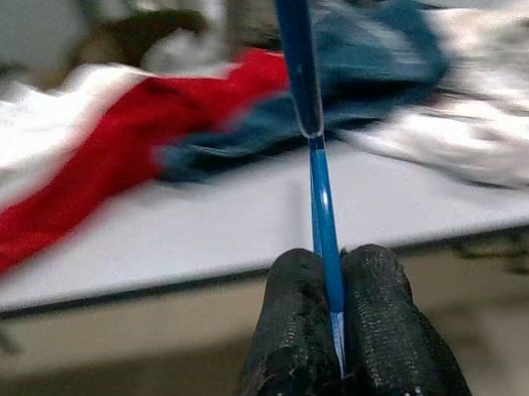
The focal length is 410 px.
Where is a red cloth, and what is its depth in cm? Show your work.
Location: (165, 108)
Endpoints: (100, 120), (142, 181)
Span in pixels = sqrt((142 - 100)^2 + (181 - 120)^2) = 74 px
True span ≈ 6.8 cm
Distance from the camera = focal length * true span / span in pixels = 410 * 6.8 / 74 = 37.7 cm
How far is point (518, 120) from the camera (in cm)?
36.1
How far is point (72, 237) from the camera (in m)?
0.36
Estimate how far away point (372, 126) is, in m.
0.43
